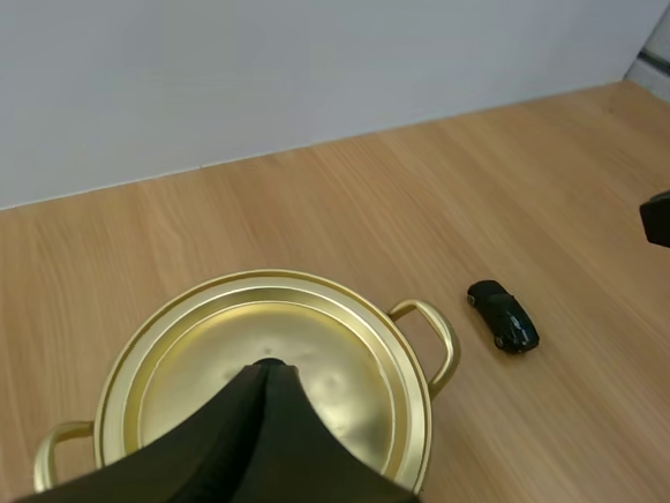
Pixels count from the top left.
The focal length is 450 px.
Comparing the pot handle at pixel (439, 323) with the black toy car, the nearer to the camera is the pot handle.
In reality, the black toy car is 3 centimetres wide.
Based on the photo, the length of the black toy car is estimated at 6 centimetres.
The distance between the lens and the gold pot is 25 centimetres.
